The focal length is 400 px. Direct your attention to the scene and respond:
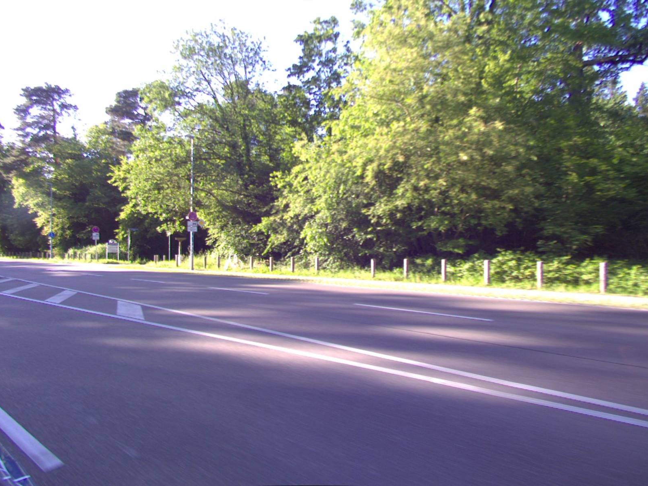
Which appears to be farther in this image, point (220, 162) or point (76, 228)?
point (76, 228)

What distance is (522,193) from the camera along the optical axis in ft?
48.4

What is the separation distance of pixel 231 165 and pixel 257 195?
3.22m

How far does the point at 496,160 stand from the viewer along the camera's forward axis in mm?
15607

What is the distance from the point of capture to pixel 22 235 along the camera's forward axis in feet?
196

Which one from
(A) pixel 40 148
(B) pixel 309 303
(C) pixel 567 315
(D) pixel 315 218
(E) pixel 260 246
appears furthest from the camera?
(A) pixel 40 148

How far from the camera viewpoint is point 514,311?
8.32m

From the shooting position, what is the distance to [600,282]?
42.9 ft

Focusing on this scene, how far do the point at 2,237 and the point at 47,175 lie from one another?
80.3 ft

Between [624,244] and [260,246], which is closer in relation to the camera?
[624,244]

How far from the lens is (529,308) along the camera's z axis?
879cm

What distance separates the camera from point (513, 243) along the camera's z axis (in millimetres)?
25038

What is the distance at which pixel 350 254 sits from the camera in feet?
62.9

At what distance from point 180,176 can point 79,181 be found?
27.3m

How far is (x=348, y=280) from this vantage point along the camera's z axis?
60.4 feet

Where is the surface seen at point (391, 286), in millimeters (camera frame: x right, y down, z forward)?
(2425, 1523, 14550)

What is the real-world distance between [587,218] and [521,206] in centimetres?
252

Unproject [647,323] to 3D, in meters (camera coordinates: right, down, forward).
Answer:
(5.51, 1.33, 7.08)

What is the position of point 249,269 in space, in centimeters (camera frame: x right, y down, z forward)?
(-425, 150, 2297)

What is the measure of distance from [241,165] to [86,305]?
68.3 ft

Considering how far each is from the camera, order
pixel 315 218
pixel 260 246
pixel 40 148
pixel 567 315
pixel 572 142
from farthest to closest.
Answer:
pixel 40 148
pixel 260 246
pixel 315 218
pixel 572 142
pixel 567 315

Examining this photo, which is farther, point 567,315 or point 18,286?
point 18,286

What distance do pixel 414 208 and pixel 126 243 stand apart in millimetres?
36843
